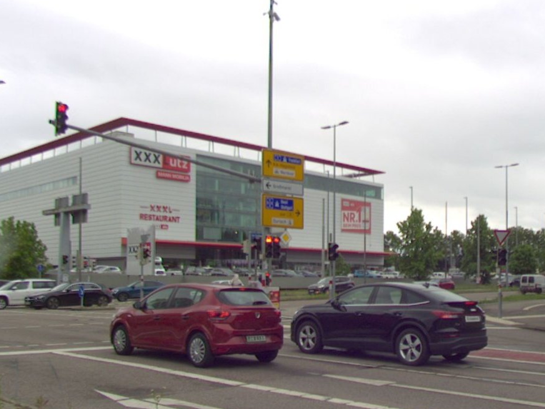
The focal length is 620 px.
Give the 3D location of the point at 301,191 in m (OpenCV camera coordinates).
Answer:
(1.18, -0.47, 24.44)

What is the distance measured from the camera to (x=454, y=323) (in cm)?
1131

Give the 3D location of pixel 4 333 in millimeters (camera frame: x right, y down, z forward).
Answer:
(-7465, 3552, 18368)

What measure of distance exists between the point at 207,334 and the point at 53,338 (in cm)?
743

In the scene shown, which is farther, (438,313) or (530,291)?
(530,291)

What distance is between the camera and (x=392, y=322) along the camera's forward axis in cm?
1184

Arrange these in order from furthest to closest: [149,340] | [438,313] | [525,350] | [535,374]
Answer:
[525,350]
[149,340]
[438,313]
[535,374]

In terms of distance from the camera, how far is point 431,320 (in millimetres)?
11339

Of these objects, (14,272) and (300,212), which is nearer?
(300,212)

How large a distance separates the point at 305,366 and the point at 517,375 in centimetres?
383

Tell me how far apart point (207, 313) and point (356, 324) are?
11.0 ft

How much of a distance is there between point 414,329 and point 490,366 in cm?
171

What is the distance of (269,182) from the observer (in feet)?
77.5

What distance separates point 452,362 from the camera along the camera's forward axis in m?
12.0

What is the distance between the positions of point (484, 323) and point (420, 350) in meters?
1.59

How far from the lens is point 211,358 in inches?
425

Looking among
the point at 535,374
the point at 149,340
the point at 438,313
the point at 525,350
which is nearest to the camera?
the point at 535,374

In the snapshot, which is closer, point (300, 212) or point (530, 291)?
point (300, 212)

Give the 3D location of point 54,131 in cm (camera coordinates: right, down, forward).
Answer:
(-586, -189, 1823)

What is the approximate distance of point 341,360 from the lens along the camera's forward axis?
1239 centimetres

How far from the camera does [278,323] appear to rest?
38.3 ft

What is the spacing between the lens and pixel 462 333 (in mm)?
11265

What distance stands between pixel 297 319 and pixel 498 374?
192 inches
